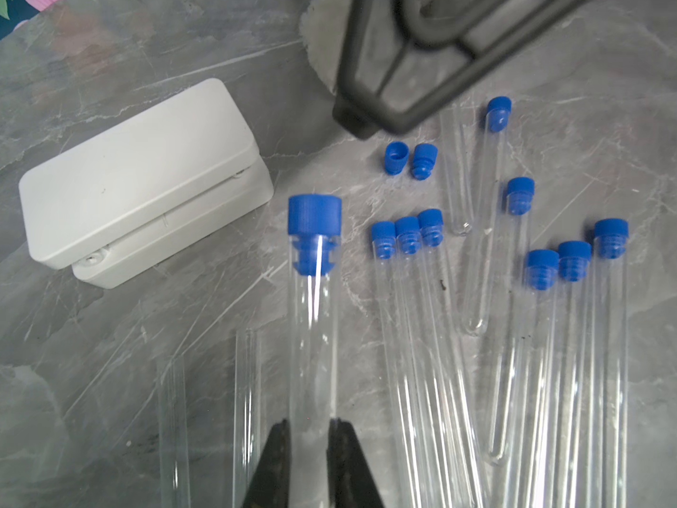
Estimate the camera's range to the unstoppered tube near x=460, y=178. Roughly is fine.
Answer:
Estimated at 0.23 m.
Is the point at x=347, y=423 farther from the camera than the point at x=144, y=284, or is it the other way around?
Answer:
The point at x=144, y=284 sits farther back.
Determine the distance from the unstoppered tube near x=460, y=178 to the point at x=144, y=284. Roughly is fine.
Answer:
approx 0.23 m
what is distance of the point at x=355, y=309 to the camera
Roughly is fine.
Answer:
Maybe 0.20 m.
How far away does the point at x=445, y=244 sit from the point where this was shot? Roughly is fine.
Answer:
Maybe 0.22 m.
